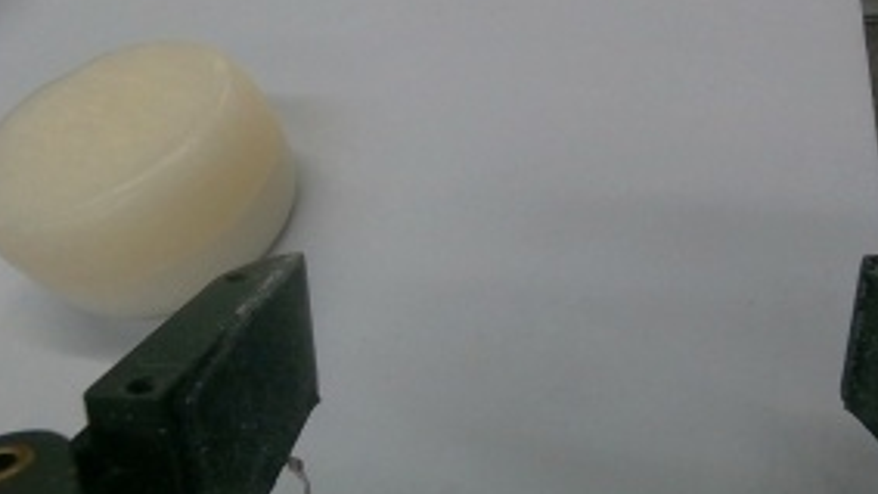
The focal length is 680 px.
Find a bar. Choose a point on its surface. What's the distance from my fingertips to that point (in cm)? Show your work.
Where the fingertips would meet: at (579, 293), depth ≈ 11.2 cm
Bar: at (131, 175), depth ≈ 13.3 cm
Forward = object depth - fingertip depth = 13.3 - 11.2 = 2.1 cm
Right of the fingertips ≈ -8.7 cm
Down from the fingertips ≈ -2.2 cm
Total distance = √(forward² + right² + down²) = √(2.1² + (-8.7)² + (-2.2)²) = 9.2 cm
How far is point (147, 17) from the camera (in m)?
0.246
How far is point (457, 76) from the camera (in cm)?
19.1
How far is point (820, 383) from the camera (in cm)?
12.0
